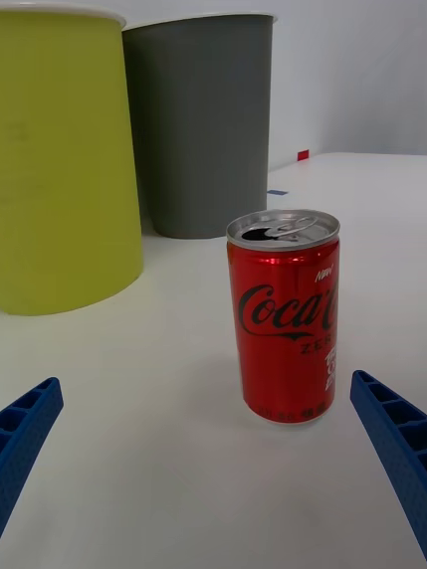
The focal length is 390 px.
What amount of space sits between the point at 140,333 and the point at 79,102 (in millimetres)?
180

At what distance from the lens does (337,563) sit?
0.14 meters

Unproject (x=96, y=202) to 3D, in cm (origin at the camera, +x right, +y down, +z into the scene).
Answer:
(-9.9, -6.9, 32.6)

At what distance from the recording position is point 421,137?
4.225 ft

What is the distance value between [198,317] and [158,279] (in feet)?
0.30

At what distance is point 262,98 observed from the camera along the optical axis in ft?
1.43

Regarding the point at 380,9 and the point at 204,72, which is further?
the point at 380,9

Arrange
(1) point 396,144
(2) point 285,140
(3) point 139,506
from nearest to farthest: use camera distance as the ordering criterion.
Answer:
1. (3) point 139,506
2. (2) point 285,140
3. (1) point 396,144

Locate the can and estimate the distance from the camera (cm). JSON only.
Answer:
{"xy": [284, 322], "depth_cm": 17.6}

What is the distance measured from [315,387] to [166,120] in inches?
12.87

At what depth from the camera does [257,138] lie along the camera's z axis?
1.478 feet

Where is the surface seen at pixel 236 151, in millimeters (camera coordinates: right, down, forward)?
(26, -150, 436)

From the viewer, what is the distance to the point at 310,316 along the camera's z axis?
17.5cm

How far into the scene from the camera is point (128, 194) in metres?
0.36

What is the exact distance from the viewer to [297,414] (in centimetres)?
19.9

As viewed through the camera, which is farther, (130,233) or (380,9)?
(380,9)

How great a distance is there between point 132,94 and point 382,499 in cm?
41.4

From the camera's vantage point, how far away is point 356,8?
85.5 cm
